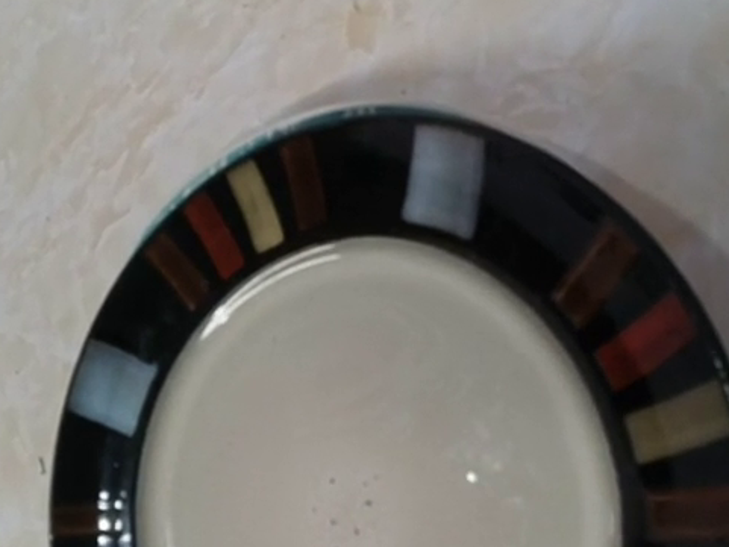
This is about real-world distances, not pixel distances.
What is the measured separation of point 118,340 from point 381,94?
12.2cm

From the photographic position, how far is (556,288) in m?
0.182

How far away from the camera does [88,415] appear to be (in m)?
0.255

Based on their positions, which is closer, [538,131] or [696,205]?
[696,205]

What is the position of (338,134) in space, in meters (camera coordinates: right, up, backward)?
(-0.007, 0.040, -0.220)

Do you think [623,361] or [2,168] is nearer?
[623,361]

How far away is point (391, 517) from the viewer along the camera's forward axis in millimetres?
205

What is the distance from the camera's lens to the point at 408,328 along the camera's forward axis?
0.698 ft

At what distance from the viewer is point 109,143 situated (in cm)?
33.1

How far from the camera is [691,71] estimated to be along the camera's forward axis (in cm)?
20.6

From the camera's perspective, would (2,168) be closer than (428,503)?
No

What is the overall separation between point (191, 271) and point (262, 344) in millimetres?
35

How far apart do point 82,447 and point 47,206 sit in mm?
140

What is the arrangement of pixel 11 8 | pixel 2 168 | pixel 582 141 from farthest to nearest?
1. pixel 11 8
2. pixel 2 168
3. pixel 582 141

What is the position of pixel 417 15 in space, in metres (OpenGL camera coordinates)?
(0.018, 0.089, -0.259)

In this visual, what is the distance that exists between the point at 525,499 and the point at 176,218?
5.53 inches

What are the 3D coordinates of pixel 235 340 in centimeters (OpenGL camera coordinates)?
(-4.1, -2.1, -24.2)

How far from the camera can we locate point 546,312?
18.5 centimetres

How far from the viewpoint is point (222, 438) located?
0.240 m

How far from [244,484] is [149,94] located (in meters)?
0.178

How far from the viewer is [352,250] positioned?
224 millimetres

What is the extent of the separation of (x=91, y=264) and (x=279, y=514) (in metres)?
0.154

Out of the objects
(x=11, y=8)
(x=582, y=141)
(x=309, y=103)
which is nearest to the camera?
(x=582, y=141)
